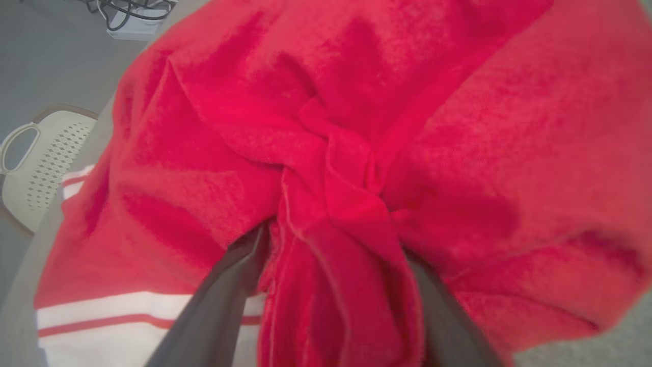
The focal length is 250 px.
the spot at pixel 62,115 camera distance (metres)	0.490
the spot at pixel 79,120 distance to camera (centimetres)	50.0
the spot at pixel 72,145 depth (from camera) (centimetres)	54.9
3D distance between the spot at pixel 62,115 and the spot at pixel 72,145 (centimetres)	8.5
